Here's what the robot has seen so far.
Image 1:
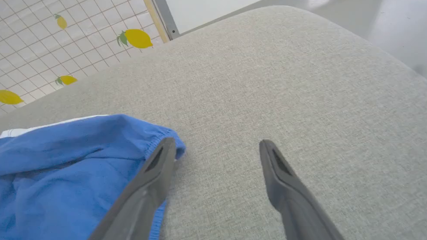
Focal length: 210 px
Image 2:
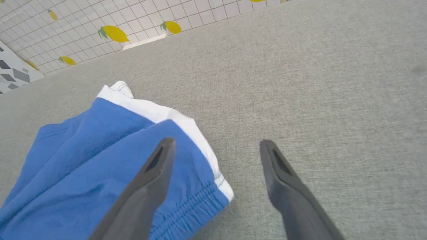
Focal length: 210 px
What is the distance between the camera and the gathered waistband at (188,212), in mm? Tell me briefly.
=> About 142 mm.
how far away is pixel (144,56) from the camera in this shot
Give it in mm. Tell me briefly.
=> I'd estimate 341 mm.
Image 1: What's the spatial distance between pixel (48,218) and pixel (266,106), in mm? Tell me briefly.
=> They're about 217 mm apart.
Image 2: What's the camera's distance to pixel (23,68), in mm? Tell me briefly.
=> Roughly 1115 mm from the viewpoint.
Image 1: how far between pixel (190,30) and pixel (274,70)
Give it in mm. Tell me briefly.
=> Looks like 869 mm.
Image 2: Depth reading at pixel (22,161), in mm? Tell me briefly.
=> 270 mm, roughly.
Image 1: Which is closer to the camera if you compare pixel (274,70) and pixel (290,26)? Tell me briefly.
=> The closer one is pixel (274,70).
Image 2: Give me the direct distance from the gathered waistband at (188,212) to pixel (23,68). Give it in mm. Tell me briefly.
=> About 1437 mm, straight-line.
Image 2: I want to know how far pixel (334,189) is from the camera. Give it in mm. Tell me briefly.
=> Looks like 139 mm.
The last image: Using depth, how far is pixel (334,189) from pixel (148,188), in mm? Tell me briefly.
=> 121 mm or so.
